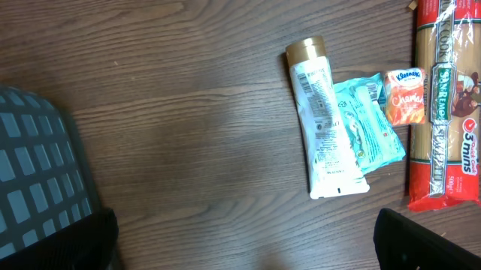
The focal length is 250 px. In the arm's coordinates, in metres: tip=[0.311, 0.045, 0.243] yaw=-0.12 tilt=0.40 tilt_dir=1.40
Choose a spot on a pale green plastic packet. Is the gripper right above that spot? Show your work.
Pale green plastic packet: at (376, 143)
Going straight down, the gripper lands at: (236, 149)
Error right in the picture ≈ 0.183 m
Error up in the picture ≈ 0.014 m
Picture right, in the arm's axes = (cos(yaw), sin(yaw)) = (cos(-0.12), sin(-0.12)) = (0.993, -0.120)
Picture up, in the arm's axes = (-sin(yaw), cos(yaw)) = (0.120, 0.993)
Move = error right · picture right + error up · picture up = 0.183 · (0.993, -0.120) + 0.014 · (0.120, 0.993) = (0.183, -0.008) m
New position = tip + move = (0.311, 0.045) + (0.183, -0.008) = (0.494, 0.037) m
Distance to move = √(0.183² + (-0.008)²) = 0.183 m
Lined up (within 0.02 m)? 0.183 ≥ 0.02, so no
